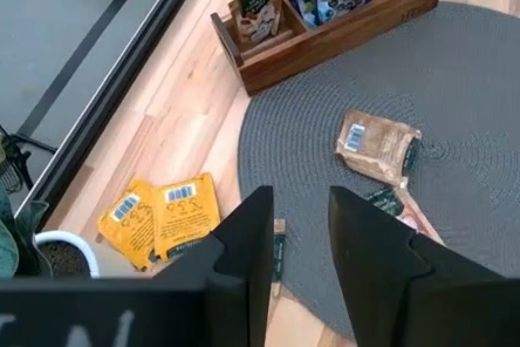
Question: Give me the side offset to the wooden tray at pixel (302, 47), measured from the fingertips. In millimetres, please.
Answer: 25 millimetres right.

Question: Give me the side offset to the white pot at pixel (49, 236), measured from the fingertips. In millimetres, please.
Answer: 184 millimetres left.

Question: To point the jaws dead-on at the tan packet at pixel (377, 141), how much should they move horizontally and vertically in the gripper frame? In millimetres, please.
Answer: 94 millimetres right, 69 millimetres down.

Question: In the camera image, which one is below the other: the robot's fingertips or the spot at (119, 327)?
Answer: The spot at (119, 327).

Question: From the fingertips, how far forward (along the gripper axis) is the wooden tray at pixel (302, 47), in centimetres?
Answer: Approx. 30.2 centimetres.

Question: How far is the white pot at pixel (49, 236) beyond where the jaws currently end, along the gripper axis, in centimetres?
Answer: Approx. 15.8 centimetres.

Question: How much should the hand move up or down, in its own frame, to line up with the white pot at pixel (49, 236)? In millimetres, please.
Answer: 119 millimetres down.

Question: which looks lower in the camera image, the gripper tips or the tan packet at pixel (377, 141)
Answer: The gripper tips.

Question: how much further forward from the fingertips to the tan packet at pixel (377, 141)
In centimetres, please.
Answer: Approx. 24.3 centimetres.

